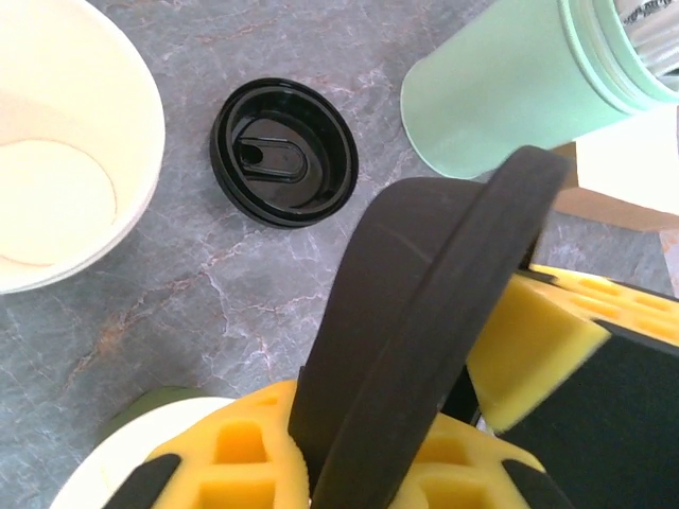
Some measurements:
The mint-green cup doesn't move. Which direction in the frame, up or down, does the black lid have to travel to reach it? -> up
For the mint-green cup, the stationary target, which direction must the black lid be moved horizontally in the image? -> right
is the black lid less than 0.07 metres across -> no
